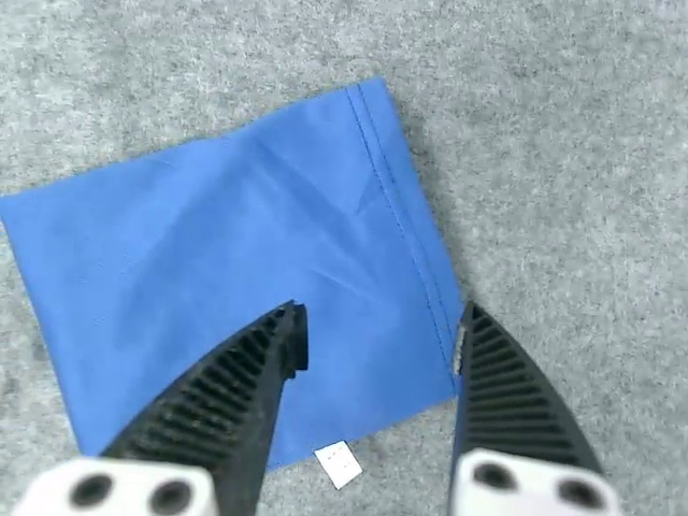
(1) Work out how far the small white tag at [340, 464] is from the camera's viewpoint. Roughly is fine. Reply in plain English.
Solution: Roughly 0.22 m from the viewpoint.
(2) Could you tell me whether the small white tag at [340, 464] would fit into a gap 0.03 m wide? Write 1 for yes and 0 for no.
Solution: 1
